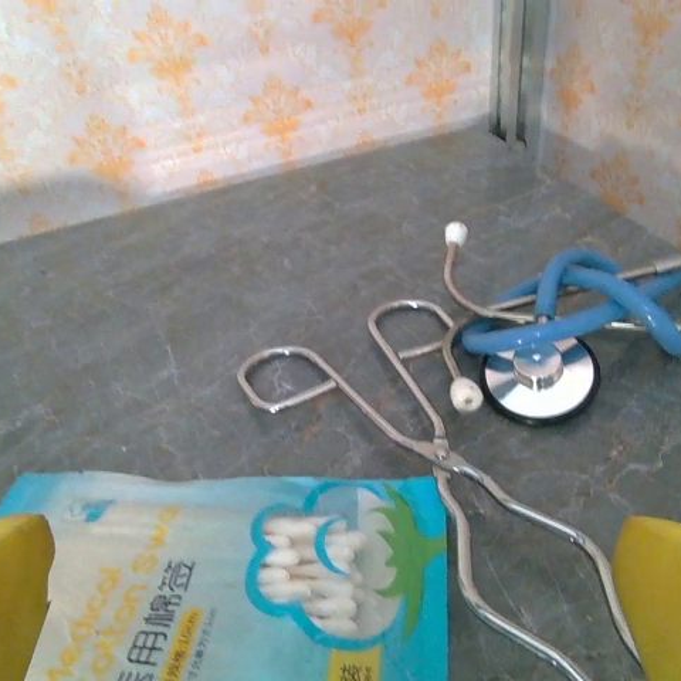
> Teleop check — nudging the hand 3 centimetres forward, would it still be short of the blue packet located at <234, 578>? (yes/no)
Yes.
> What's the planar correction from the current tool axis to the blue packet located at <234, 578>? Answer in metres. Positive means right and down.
[-0.030, 0.067]
